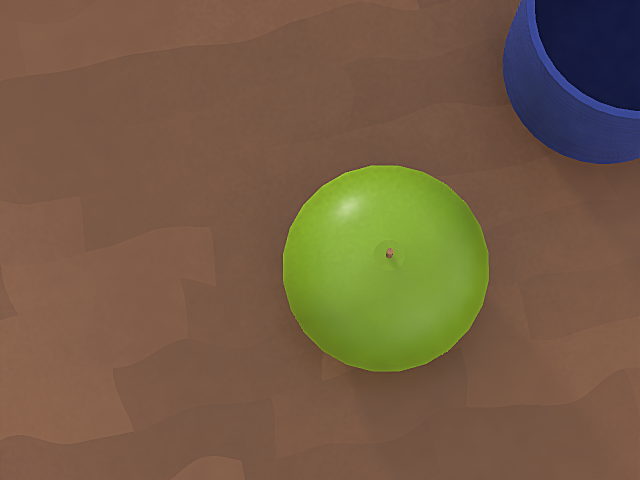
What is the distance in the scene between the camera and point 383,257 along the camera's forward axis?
678 millimetres

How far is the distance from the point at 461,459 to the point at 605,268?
0.329 ft

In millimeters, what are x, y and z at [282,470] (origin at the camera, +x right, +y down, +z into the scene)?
(-15, 95, 742)

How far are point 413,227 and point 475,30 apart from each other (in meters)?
0.125

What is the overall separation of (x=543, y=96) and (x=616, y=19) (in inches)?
3.20

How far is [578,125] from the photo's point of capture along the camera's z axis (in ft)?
2.315

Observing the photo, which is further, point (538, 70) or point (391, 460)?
point (391, 460)

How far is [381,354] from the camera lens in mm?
692

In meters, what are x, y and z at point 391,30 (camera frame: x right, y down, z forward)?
(0.031, -0.089, 0.769)

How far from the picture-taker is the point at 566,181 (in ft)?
2.492

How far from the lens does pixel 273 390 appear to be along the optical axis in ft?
2.449

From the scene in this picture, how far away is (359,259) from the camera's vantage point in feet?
2.229

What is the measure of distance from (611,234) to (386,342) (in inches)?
4.97

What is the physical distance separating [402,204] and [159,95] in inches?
5.34

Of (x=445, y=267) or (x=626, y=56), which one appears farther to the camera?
(x=626, y=56)

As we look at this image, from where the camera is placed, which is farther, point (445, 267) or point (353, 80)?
point (353, 80)

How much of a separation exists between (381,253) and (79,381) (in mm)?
150

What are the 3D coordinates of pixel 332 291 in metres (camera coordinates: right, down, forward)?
(0.005, 0.020, 0.683)

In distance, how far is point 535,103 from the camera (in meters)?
0.722

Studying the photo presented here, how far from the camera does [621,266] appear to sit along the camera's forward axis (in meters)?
0.754

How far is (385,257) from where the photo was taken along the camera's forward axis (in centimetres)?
67.8
